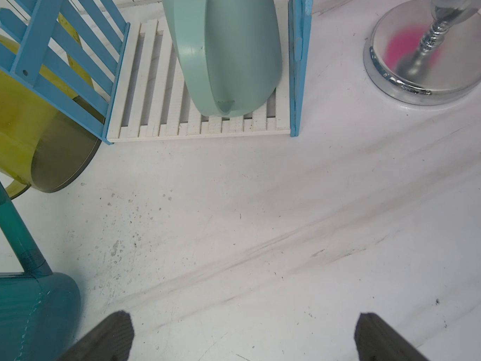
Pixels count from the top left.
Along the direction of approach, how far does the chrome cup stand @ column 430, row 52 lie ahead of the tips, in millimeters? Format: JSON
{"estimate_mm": 276}

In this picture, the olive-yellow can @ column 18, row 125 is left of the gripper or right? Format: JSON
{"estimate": "left"}

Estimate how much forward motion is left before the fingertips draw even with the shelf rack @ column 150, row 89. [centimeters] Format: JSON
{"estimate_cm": 34.0}

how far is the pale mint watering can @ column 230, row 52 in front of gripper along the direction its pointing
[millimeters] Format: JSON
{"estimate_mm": 195}

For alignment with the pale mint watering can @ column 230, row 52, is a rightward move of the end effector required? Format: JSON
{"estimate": false}

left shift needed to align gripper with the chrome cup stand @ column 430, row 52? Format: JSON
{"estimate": false}

